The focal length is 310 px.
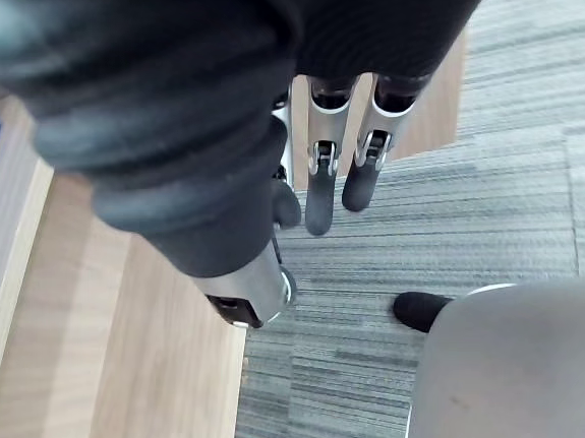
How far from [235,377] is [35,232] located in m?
0.496

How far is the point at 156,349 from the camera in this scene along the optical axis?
1.448ft

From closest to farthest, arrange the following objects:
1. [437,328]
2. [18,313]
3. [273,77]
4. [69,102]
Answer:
[69,102] → [273,77] → [437,328] → [18,313]

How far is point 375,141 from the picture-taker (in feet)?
0.451

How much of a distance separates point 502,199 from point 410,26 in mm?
625

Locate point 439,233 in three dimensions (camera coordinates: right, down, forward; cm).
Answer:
(28.0, 2.8, 60.5)

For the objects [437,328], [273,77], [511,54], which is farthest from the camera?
[511,54]

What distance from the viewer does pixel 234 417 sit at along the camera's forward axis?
625 mm

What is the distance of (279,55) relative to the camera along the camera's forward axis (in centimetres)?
6.9

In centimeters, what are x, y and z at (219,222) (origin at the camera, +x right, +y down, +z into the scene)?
(-1.6, 0.1, 6.6)

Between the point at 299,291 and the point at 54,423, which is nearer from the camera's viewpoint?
the point at 54,423

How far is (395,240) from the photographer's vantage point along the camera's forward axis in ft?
2.075

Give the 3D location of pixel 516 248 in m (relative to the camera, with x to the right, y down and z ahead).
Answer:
(0.386, 0.052, 0.548)

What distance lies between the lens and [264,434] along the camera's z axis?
59.5 cm

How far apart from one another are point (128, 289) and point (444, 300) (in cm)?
50.1

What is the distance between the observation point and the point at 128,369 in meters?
0.395

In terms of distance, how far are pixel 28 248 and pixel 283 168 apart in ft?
1.015

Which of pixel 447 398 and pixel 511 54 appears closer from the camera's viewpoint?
pixel 447 398

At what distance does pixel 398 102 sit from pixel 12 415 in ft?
1.417

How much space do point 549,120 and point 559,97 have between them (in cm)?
5.2

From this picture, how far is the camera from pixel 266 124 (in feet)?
0.223

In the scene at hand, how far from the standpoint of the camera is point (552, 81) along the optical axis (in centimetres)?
61.6

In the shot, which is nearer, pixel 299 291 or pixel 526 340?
pixel 526 340
